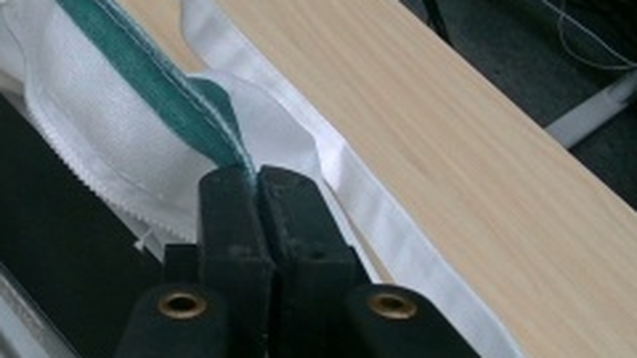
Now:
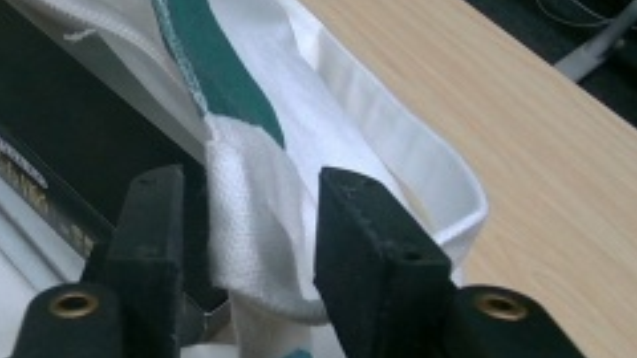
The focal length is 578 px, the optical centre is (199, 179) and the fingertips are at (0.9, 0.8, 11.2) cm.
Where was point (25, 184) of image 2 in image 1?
[23, 313]
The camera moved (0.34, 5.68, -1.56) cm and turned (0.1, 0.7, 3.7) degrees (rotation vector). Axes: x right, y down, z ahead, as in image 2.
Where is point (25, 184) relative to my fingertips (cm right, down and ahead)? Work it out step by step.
In image 1: (23, 313)
Lens distortion: small
Corrected for the turn = (23, 313) rotated by (-0.1, -0.7, -3.7) degrees = (24, 326)
Shift in y = 326 - 184 = 142 px
Pixels from centre = 326 - 179 = 147 px
Depth = (focal length * move down - pixels from centre * move ahead) / shift = (578 * 5.68 - 147 * (-1.56)) / 142 = (3283.04 - (-229.32)) / 142 = 3512.36 / 142 = 24.7 cm
Right of the camera = (x - centre x) * depth / focal length = (25 - 199) * 24.7 / 578 = -7.4 cm
Down from the camera = (y - centre y) * depth / focal length = (184 - 179) * 24.7 / 578 = 0.2 cm
From the fingertips = (right, down, depth) - fingertips = (-7.4, 0.2, 24.7) - (0.9, 0.8, 11.2) = (-8.3, -0.6, 13.5) cm
Is that point where the fingertips would close? no
